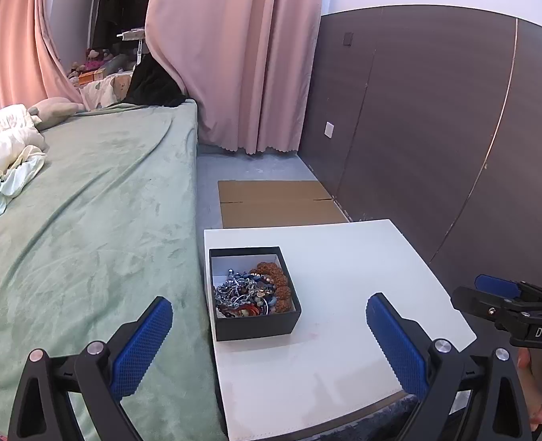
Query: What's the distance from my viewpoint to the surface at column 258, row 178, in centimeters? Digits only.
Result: 157.1
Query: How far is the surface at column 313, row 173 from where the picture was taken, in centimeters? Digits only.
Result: 172.4
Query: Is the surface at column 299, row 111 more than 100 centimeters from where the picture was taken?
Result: Yes
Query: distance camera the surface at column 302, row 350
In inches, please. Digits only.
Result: 11.4
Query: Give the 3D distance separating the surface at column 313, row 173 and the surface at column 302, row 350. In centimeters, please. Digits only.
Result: 154.3
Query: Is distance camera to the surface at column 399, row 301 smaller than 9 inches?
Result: No
